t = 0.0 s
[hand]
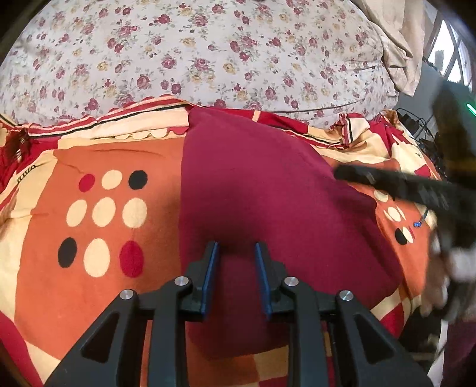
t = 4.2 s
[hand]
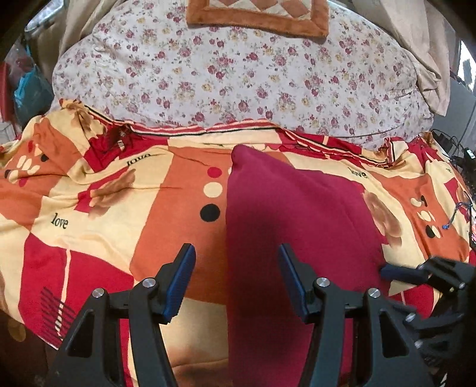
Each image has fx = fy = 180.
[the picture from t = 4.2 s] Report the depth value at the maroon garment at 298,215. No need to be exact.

0.17 metres

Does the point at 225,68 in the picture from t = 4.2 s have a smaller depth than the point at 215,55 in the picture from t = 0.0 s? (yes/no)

no

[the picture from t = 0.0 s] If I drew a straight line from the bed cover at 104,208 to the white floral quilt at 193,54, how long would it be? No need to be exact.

0.31 metres

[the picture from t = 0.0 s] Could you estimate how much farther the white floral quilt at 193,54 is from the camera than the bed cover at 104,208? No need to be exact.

0.10 metres

